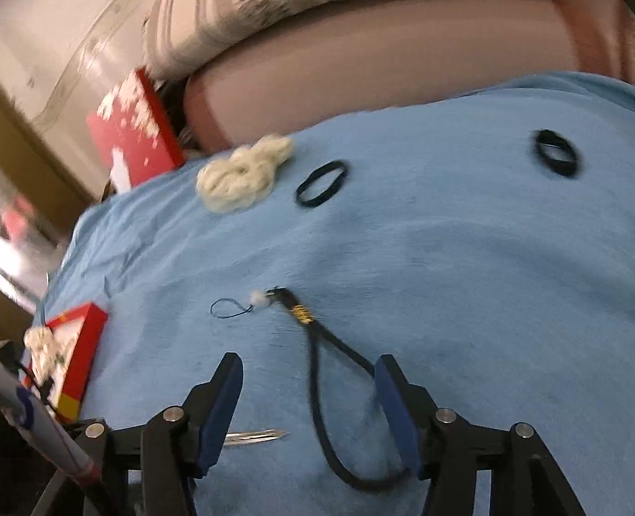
Prompt: Please tell me the depth of pixel x=236, y=313 as seen from the camera. Report lengths in centimeters. Reply in plain English.
Response: In this image, the depth of pixel x=236, y=313 is roughly 19.4cm.

Prompt: What's the straight distance from pixel x=236, y=313 over to pixel x=97, y=331 (centimeters)? Reply in plain English.
Response: Measured in 3D, the distance from pixel x=236, y=313 to pixel x=97, y=331 is 22.6cm.

Prompt: What's the camera depth reading for pixel x=224, y=255 (centimeters)? Reply in plain English.
Response: From the look of it, pixel x=224, y=255 is 24.6cm from the camera.

Prompt: Distance from pixel x=502, y=353 to pixel x=513, y=188 (centimeters)? Reply in plain English.
Response: As the crow flies, pixel x=513, y=188 to pixel x=502, y=353 is 12.3cm.

Prompt: How far does the camera sit from pixel x=254, y=79 (centimeters)? Reply in plain English.
Response: The camera is separated from pixel x=254, y=79 by 38.5cm.

Prompt: Compare the depth of pixel x=332, y=137 and pixel x=502, y=353. Which is farther? Reply in plain English.
Response: When pixel x=332, y=137 and pixel x=502, y=353 are compared by camera distance, the farther is pixel x=332, y=137.

Prompt: Report the point-to-point distance between pixel x=224, y=255 and pixel x=254, y=79. Report lengths in centimeters. Reply in plain English.
Response: Between pixel x=224, y=255 and pixel x=254, y=79, the distance is 32.1cm.

Prompt: Along the viewing direction, how far away is pixel x=513, y=188 (centimeters)? Reply in plain English.
Response: Relative to the camera, pixel x=513, y=188 sits at a depth of 16.5cm.

